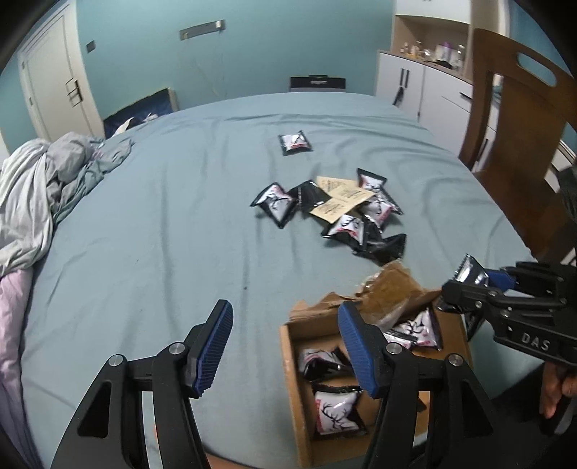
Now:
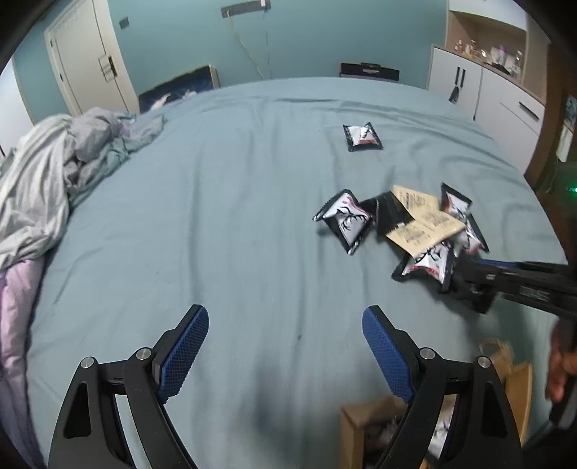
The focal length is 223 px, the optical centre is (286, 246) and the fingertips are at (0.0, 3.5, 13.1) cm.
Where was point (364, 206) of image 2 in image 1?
[290, 193]
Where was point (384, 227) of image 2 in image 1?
[307, 206]
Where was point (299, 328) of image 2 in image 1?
[244, 283]
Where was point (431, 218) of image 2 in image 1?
[346, 194]
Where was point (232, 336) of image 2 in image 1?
[197, 297]
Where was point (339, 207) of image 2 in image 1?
[268, 194]
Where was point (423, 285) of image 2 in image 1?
[344, 245]
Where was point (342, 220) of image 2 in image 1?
[271, 203]
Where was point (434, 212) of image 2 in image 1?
[349, 189]
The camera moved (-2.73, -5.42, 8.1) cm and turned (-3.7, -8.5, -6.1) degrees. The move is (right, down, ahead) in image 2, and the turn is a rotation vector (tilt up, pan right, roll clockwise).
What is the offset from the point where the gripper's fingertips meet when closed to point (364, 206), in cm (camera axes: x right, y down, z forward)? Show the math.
Match in image 1: (290, 193)
Lens distortion: too large to triangulate
Estimated depth ~ 25.6 cm
Right of the camera ~ 9.5 cm
Down from the camera ~ -4.9 cm
From the fingertips = (right, down, depth) - fingertips = (9.5, -4.9, 25.6) - (0.0, 3.5, 13.1) = (9.5, -8.4, 12.5) cm
Between the fingers? no
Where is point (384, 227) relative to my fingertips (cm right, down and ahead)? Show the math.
Match in image 1: (307, 206)
Lens distortion: too large to triangulate
Estimated depth ~ 23.9 cm
Right of the camera ~ 11.3 cm
Down from the camera ~ -2.2 cm
From the fingertips = (right, down, depth) - fingertips = (11.3, -2.2, 23.9) - (0.0, 3.5, 13.1) = (11.3, -5.7, 10.8) cm
Between the fingers? no
